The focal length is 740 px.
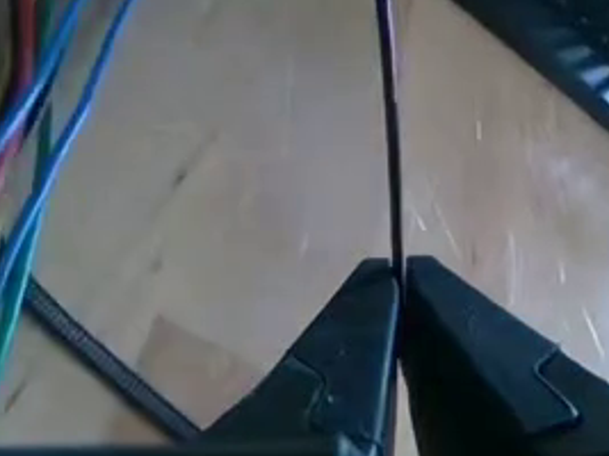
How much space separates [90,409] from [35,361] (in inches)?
0.44

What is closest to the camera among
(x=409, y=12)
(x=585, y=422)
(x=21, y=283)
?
(x=585, y=422)

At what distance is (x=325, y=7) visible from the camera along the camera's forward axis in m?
0.22

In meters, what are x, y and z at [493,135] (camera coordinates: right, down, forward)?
(0.063, -0.031, 0.241)

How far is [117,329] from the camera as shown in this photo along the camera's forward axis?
12.8 cm

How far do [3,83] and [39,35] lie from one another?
0.02 metres

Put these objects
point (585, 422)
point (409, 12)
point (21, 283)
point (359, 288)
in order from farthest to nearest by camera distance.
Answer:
point (409, 12) > point (21, 283) > point (359, 288) > point (585, 422)

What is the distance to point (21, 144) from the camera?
13.4cm

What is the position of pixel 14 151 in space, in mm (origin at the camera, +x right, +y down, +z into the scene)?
(-51, -14, 132)

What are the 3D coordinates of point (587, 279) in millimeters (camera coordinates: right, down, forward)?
(88, 16, 227)

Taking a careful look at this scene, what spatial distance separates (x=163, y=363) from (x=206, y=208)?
3.6cm

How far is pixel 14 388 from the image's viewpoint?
0.373 feet

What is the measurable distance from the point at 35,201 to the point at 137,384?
3.6 cm

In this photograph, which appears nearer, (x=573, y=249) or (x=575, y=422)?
(x=575, y=422)

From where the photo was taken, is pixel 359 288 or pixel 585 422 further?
pixel 359 288

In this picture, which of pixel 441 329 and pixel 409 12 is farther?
pixel 409 12

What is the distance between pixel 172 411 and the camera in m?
0.13

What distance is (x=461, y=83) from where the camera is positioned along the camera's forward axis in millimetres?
249

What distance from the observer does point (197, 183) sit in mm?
156

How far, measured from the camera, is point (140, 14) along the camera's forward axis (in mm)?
173

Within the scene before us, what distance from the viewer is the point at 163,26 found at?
176 mm

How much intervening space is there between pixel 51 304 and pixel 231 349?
3.3 cm

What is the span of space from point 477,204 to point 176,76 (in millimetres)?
95
